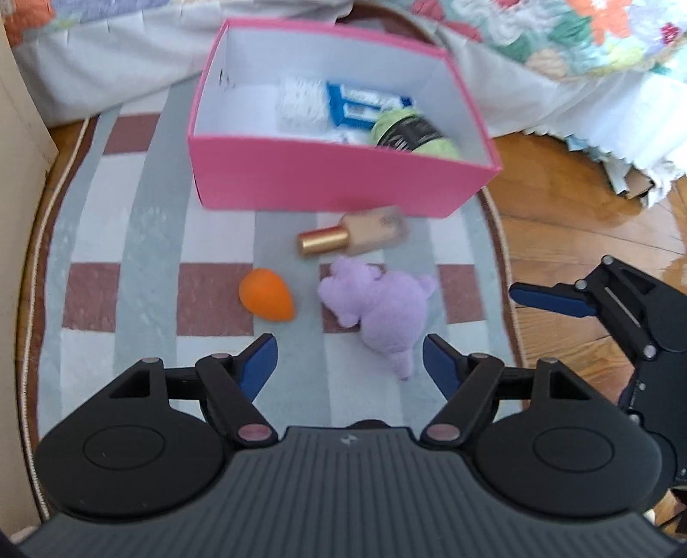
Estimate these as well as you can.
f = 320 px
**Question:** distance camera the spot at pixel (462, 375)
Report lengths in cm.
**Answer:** 10.1cm

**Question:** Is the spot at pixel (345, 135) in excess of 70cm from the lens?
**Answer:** No

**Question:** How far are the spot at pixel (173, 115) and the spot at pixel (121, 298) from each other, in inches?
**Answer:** 9.3in

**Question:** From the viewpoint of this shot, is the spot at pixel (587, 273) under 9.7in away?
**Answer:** No

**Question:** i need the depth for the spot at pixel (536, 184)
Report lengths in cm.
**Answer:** 48.9cm

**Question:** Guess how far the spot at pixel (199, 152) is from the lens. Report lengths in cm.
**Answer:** 22.1cm

